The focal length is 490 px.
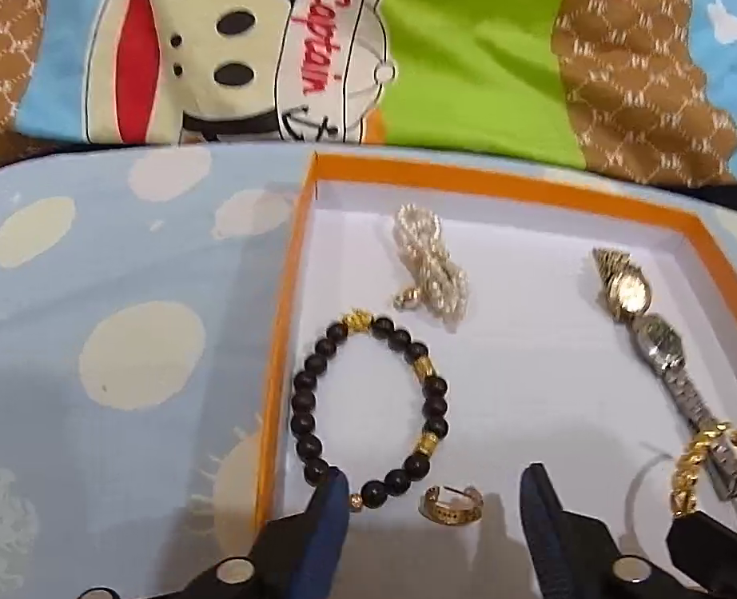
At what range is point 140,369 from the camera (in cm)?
16.3

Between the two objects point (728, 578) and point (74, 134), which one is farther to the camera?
point (74, 134)

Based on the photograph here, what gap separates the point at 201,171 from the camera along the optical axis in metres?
0.247

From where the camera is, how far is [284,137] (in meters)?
0.299

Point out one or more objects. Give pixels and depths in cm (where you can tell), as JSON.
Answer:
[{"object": "small gold hoop earring", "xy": [452, 513]}, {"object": "light blue spotted bedsheet", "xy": [30, 389], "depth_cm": 15.3}, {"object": "black bead bracelet", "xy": [372, 410]}]

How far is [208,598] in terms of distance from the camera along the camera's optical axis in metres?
0.066

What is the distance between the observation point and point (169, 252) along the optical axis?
20.5 cm

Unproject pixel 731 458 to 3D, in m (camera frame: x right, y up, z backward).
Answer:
(0.138, -0.059, -0.144)

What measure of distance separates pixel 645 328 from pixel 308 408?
0.476ft

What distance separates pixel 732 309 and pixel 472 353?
13.9 centimetres

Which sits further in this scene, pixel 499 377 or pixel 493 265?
pixel 493 265

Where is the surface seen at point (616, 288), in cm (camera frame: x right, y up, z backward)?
(11.0, 0.7, -20.0)

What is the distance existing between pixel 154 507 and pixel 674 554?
153 mm

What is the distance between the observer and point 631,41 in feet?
1.053

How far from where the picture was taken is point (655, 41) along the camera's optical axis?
0.323m

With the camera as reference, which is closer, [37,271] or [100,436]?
[100,436]

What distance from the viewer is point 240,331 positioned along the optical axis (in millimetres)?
179

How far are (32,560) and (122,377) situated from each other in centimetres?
7.3
